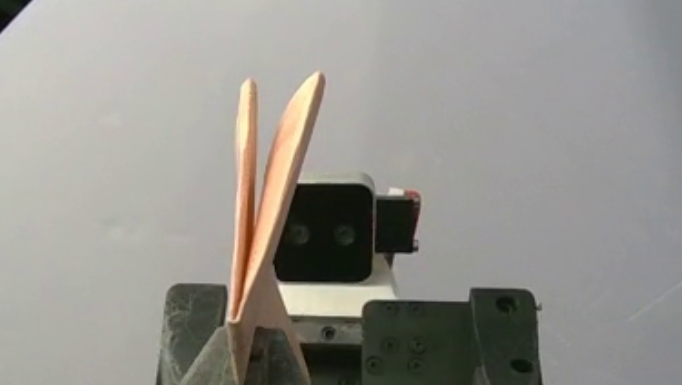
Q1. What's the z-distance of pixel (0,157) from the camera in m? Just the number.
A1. 0.781

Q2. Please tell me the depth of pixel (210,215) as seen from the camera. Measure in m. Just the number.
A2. 0.757

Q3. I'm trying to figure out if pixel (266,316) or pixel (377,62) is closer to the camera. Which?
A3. pixel (266,316)

